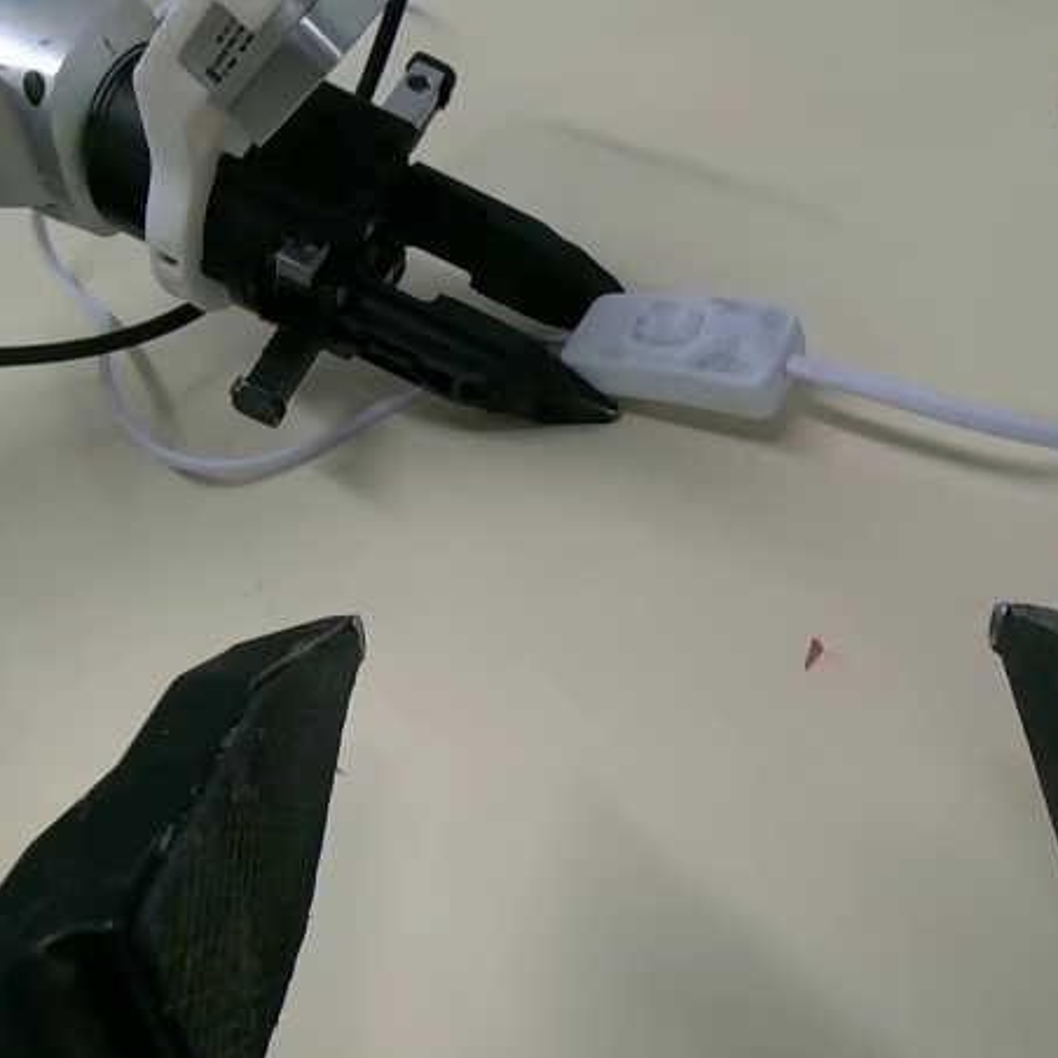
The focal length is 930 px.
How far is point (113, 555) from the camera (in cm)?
25.7
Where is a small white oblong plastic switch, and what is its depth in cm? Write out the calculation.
Location: (689, 349)
Edges: (675, 404), (691, 295)
Size in the image = √((691 − 675)² + (404 − 295)²) = 110 px
Real size ≈ 2.8 cm
Depth = focal length × real size / size in the image = 930 × 2.8 / 110 = 23.7 cm
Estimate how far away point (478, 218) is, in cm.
24.5
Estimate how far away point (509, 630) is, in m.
0.21
